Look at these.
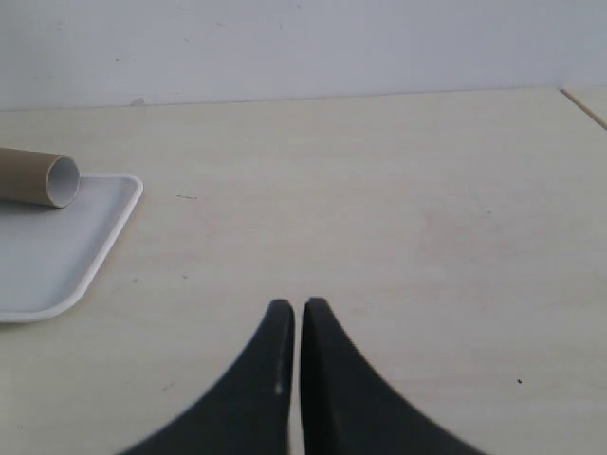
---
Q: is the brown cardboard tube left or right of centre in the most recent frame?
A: left
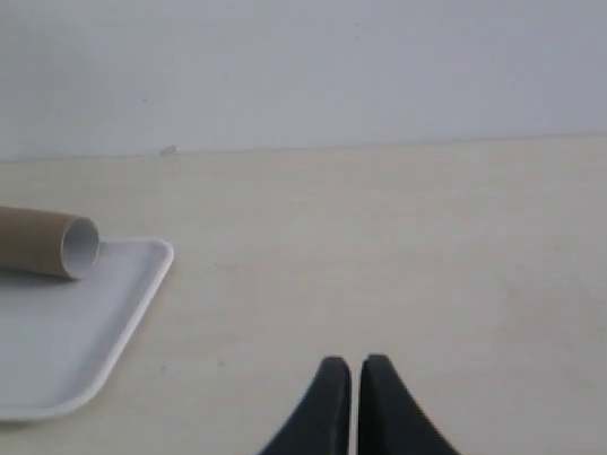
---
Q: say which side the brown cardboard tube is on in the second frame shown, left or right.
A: left
